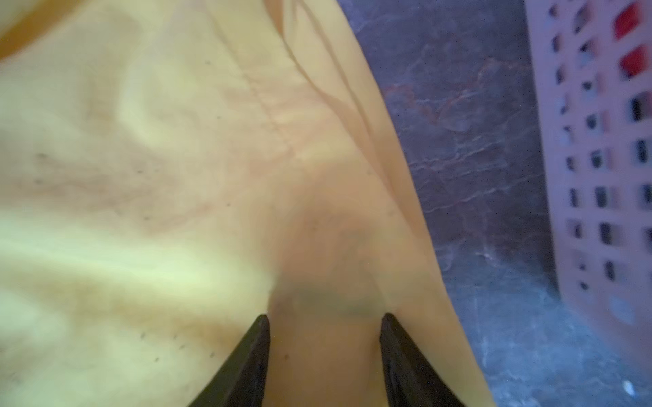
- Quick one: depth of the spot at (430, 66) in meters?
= 0.107
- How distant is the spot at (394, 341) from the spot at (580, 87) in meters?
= 0.108
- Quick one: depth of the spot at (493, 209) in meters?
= 0.104
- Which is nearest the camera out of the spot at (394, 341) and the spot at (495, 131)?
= spot at (394, 341)
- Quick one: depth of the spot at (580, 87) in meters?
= 0.083
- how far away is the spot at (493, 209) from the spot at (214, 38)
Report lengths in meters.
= 0.141
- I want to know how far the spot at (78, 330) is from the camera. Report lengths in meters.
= 0.086
